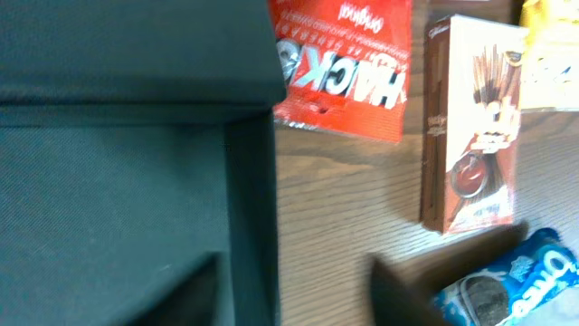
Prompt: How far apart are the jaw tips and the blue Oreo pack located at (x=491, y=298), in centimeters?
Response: 19.3cm.

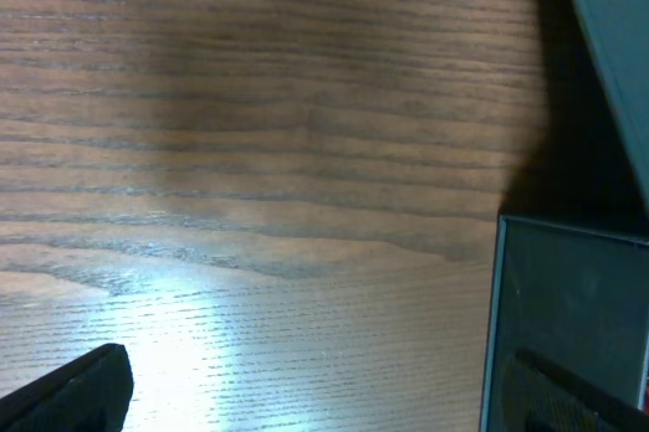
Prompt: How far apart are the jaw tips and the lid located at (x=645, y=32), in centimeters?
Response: 18.5cm.

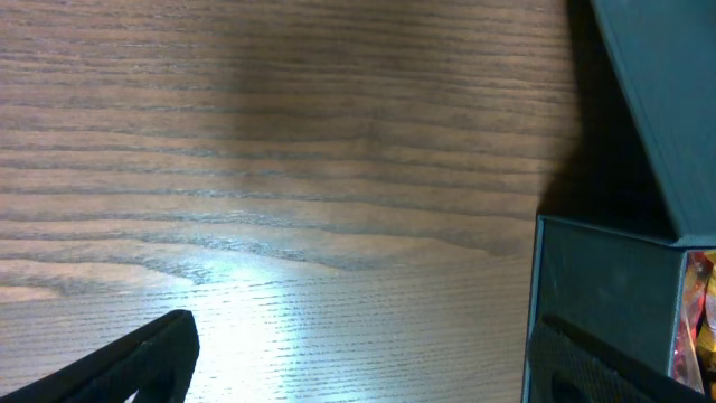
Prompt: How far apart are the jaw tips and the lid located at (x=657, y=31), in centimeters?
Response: 19.5cm.

